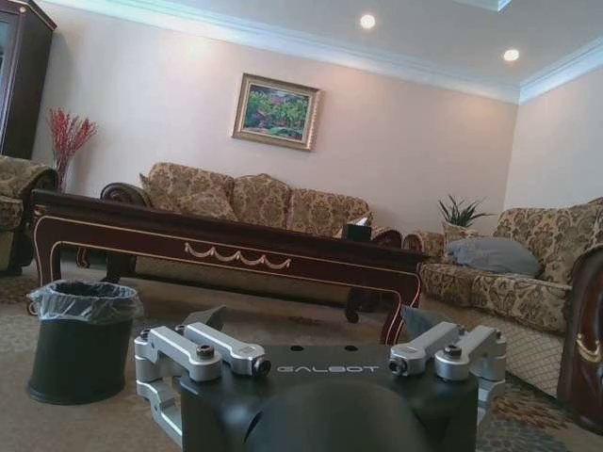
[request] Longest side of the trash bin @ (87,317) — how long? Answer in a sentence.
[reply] Taking its longest dimension, the trash bin @ (87,317) measures about 33.4 cm.
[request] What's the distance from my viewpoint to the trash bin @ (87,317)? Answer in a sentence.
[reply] The depth of the trash bin @ (87,317) is 88.2 cm.
